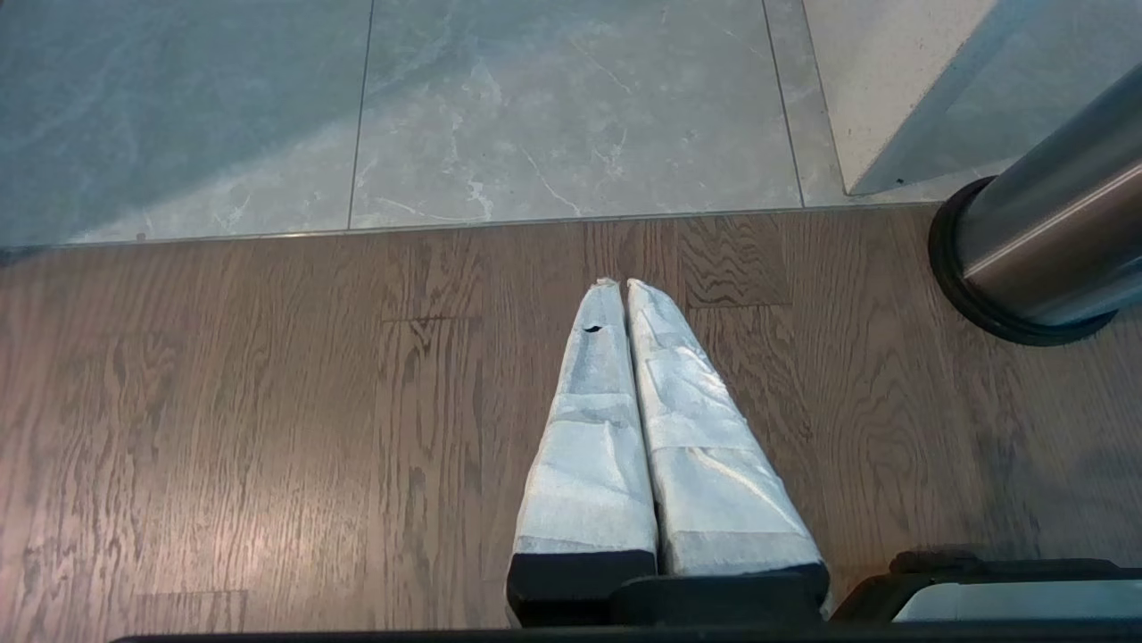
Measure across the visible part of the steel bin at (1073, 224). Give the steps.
Real size ≈ 18.7 cm
Opposite edges: (1025, 155), (1128, 304)
Size in the image = √((1128 − 1025)² + (304 − 155)²) = 181 px
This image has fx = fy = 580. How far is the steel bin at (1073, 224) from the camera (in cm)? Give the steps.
Depth = focal length × real size ÷ size in the image = 580 × 18.7 ÷ 181 = 59.9 cm
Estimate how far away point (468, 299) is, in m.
0.755
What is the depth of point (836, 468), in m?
0.676
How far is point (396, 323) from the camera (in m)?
0.745
